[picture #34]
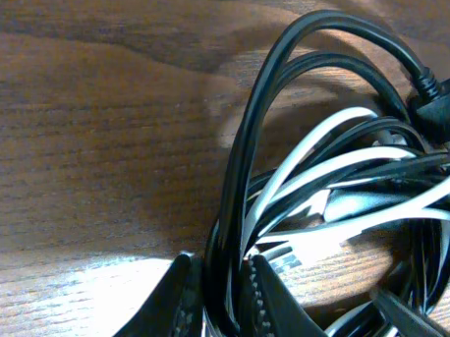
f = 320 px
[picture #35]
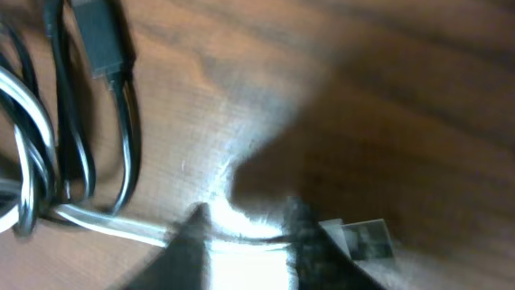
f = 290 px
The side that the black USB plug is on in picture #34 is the right.
